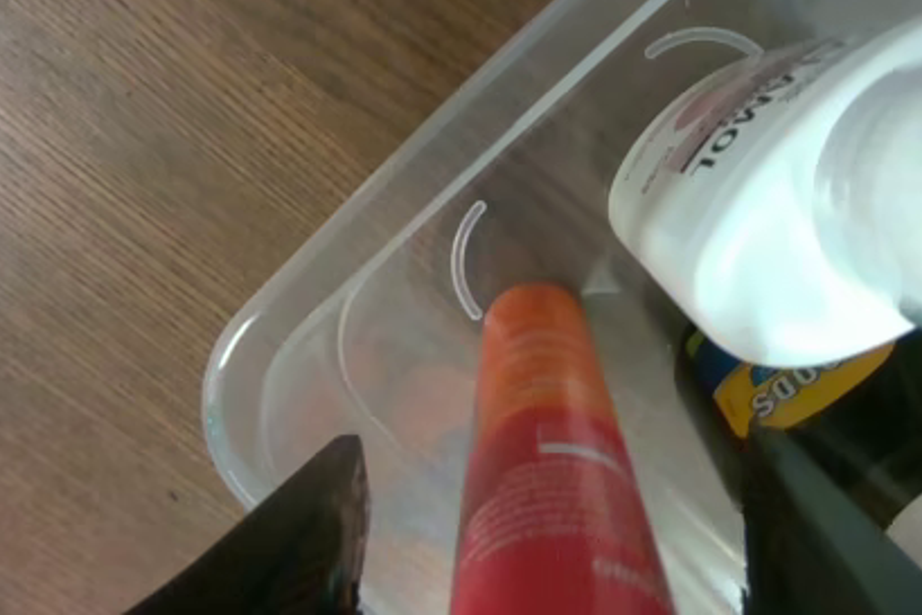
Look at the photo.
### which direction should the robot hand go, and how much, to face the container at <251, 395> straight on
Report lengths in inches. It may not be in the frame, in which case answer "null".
left by 1.4, then up by 0.4

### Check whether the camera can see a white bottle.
yes

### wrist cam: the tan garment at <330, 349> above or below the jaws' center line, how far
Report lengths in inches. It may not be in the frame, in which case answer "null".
null

